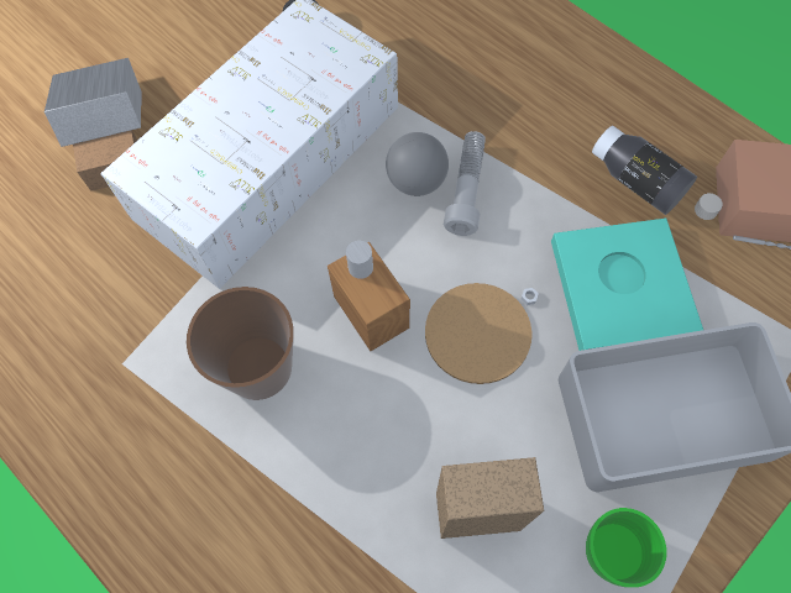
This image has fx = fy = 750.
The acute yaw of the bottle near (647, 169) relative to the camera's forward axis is 44 deg.
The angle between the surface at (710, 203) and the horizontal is 1 deg.
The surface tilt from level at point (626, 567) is 0 deg.
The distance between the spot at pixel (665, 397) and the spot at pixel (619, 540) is 12 cm.
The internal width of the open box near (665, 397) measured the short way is 9 cm.
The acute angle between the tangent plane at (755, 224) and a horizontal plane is 90 deg.
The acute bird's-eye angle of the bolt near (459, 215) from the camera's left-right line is 80 deg.
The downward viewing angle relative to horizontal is 66 deg.
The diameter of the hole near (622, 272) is 4 cm.
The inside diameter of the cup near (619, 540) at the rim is 5 cm.
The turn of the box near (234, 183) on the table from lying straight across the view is 51 deg.
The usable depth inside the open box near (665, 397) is 5 cm.
